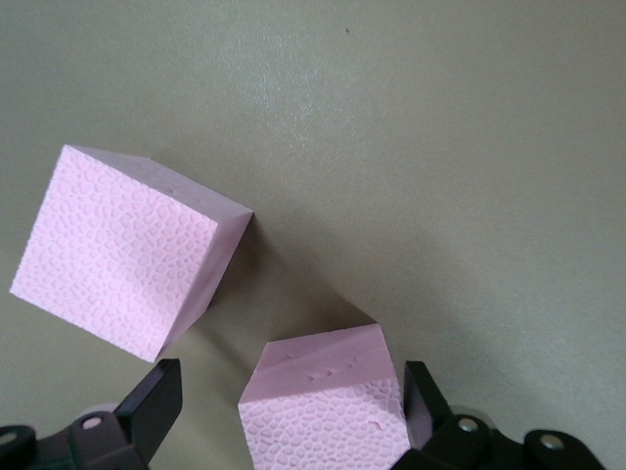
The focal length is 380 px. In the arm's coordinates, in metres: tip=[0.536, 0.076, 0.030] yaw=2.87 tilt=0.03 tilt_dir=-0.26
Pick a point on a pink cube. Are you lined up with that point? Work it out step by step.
Pink cube: at (320, 406)
Spot straight below the gripper: (292, 382)
Offset right in the image ≈ 0.013 m
Offset up in the image ≈ 0.003 m
Image right, in the arm's axes = (cos(yaw), sin(yaw)) = (cos(2.87), sin(2.87)) = (-0.963, 0.268)
Image up, in the arm's axes = (-sin(yaw), cos(yaw)) = (-0.268, -0.963)
Move = offset right * image right + offset up * image up = 0.013 * (-0.963, 0.268) + 0.003 * (-0.268, -0.963) = (-0.013, 0.001) m
Goal = tip + move = (0.536, 0.076) + (-0.013, 0.001) = (0.523, 0.077) m
Length of the move = sqrt((-0.013)^2 + 0.001^2) = 0.013 m
Lined up (within 0.02 m)? 0.013 < 0.02, so yes
